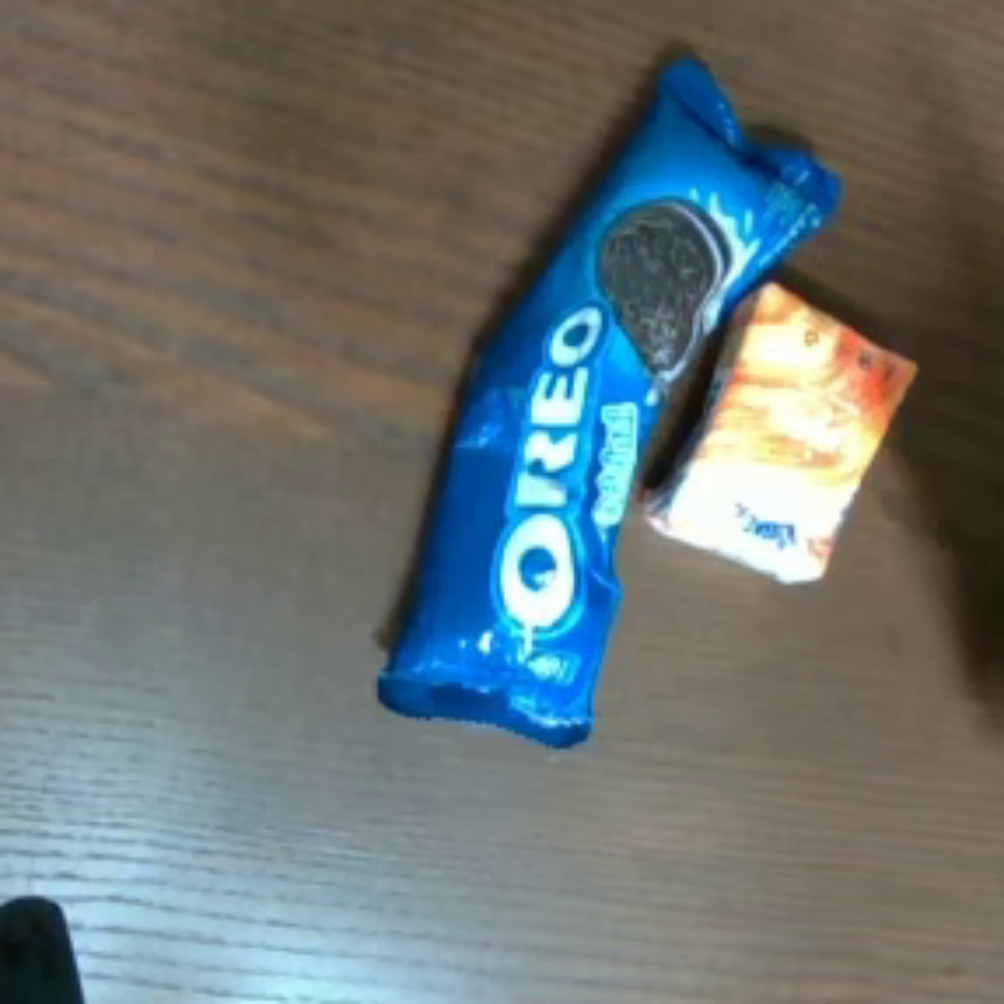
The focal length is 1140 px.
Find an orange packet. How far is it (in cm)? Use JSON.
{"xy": [806, 390], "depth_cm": 31.6}
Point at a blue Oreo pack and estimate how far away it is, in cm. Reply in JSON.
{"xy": [708, 201], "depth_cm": 30.6}
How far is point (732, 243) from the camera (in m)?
0.308
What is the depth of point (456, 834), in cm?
33.3
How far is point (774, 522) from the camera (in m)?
0.321
